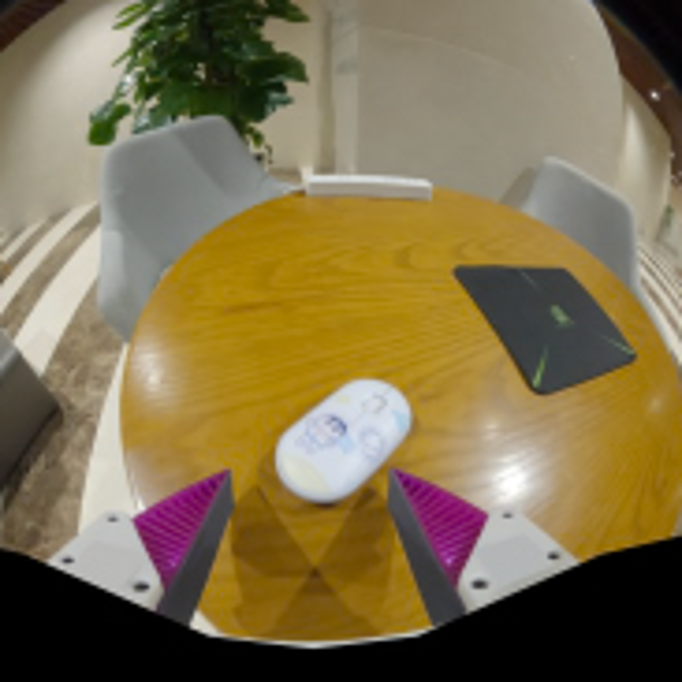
From this vantage point, how far off is the dark mousepad at (545, 322)? Report lengths in cm.

~33.0 centimetres

What's the range from the camera to the round wooden counter at (307, 311)? Report lengths in cm.

~31.9 centimetres

Do you think pixel (531, 199) or pixel (277, 478) is closer to the camera?

Pixel (277, 478)

Is it pixel (221, 87) or pixel (426, 452) that's farther from the camera?

Pixel (221, 87)

Tell me the distance from the viewpoint to pixel (303, 579). Report lengths in cm.

~15.3 centimetres

